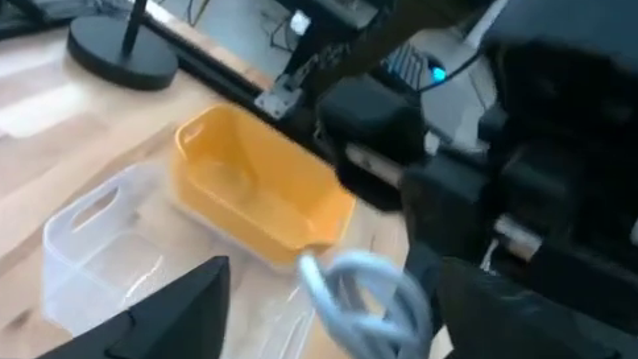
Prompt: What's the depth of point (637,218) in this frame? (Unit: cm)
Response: ~13.2 cm

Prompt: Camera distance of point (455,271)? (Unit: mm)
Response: ~98 mm

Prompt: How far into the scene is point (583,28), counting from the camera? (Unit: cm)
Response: ~10.6 cm

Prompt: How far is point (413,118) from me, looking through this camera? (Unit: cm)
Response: ~17.4 cm

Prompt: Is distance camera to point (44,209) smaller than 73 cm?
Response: yes

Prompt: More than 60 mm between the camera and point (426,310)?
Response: yes

